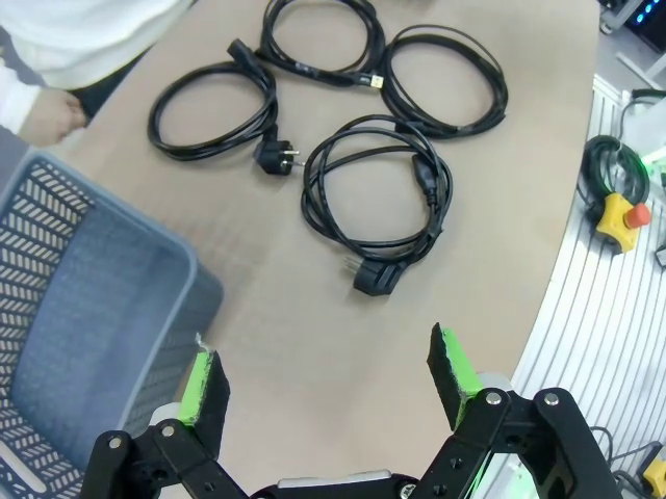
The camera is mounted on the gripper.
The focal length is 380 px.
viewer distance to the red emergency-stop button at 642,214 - 0.465 m
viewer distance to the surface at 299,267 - 0.378 m
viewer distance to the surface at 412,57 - 0.443 m
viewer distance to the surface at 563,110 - 0.442 m
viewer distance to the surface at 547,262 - 0.393 m
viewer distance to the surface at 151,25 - 0.407 m
